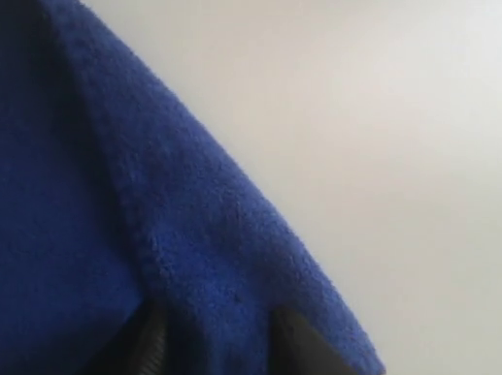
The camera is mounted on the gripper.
- how far left or right do the fingers have to go to be in line with the towel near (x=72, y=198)
[centimetres] Don't use digits.
- left by three centimetres
- Where is the towel vertically relative to where my hand is pointing, in the wrist camera image in centimetres? Don't use digits.
- up by three centimetres
- gripper pushed 2 centimetres where it points... still short of the towel?
- no
